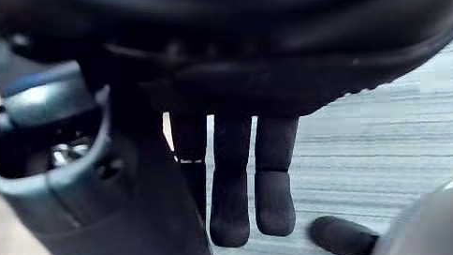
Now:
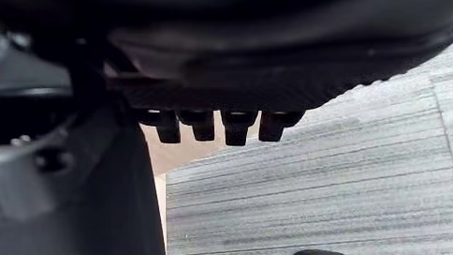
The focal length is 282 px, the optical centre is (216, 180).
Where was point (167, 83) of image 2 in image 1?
on the gripper
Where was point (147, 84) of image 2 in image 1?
on the gripper
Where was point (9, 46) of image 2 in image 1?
on the gripper
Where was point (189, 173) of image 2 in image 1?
hidden
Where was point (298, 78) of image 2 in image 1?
on the gripper
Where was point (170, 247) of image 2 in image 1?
hidden
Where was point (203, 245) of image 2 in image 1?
hidden
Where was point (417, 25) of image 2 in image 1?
on the gripper
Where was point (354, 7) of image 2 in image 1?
on the gripper
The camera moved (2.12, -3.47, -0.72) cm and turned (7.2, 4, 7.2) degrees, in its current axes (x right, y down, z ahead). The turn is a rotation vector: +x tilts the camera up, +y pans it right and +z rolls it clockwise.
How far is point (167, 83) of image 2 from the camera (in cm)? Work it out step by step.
Match in image 1: it moves with the camera, so can't triangulate
Depth by eye ≈ 6.0 cm
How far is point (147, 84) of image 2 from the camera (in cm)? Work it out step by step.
Match in image 1: it moves with the camera, so can't triangulate
Depth by eye ≈ 6.0 cm
